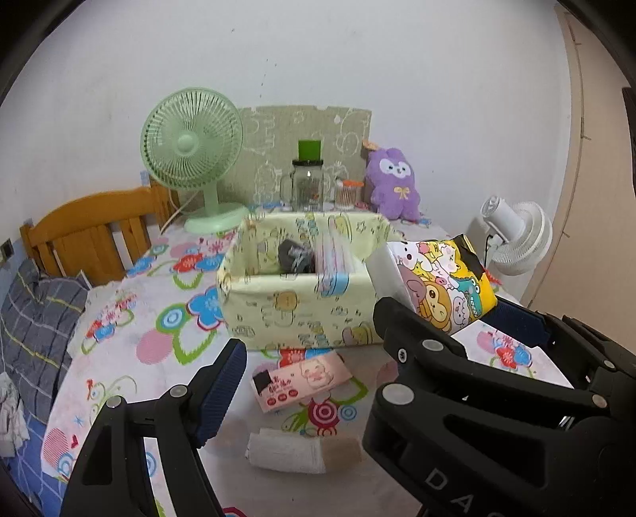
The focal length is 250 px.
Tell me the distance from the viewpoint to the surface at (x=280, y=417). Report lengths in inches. 7.6
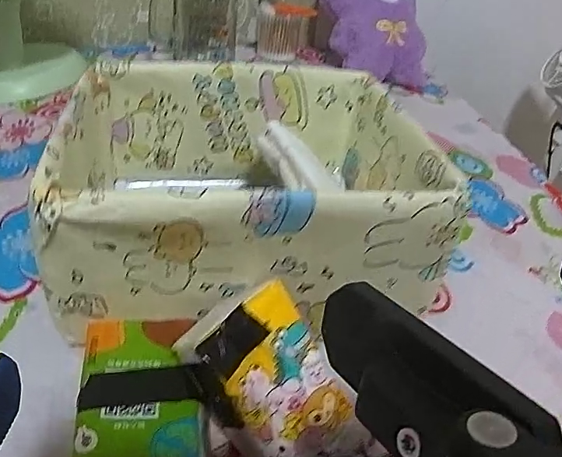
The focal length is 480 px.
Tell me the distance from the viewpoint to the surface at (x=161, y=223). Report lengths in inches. 7.1
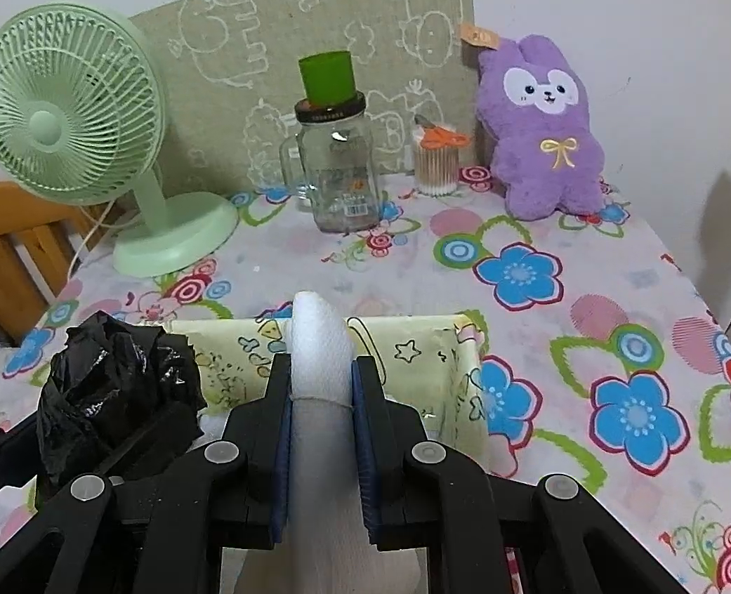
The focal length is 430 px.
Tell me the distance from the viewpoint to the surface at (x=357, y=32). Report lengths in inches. 17.7
